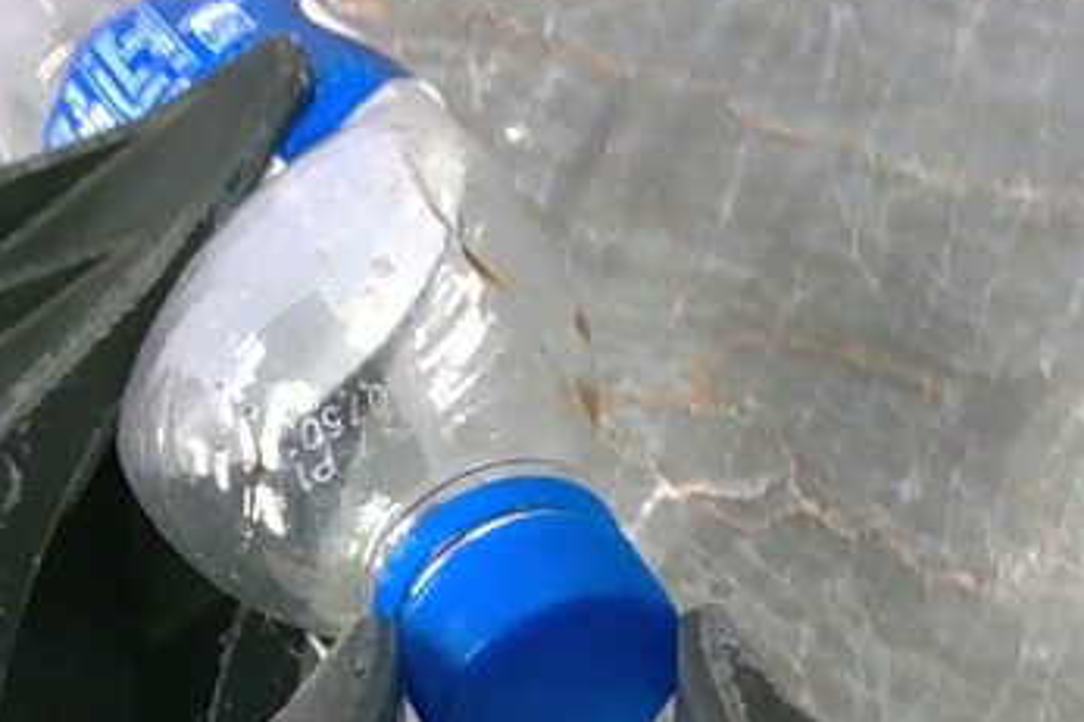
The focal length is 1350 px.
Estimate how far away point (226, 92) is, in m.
0.206
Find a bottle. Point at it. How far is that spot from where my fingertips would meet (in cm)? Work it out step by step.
Where the fingertips would meet: pixel (544, 635), depth ≈ 15.0 cm
Bottle: pixel (357, 423), depth ≈ 16.1 cm
Ahead = object depth − fingertip depth = 16.1 − 15.0 = 1.1 cm
Right of the fingertips ≈ -2.2 cm
Down from the fingertips ≈ -2.4 cm
Straight-line distance = √(ahead² + right² + down²) = √(1.1² + (-2.2)² + (-2.4)²) = 3.4 cm
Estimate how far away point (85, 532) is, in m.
0.225
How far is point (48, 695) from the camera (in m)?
0.206
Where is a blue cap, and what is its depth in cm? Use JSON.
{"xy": [523, 601], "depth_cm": 13.2}
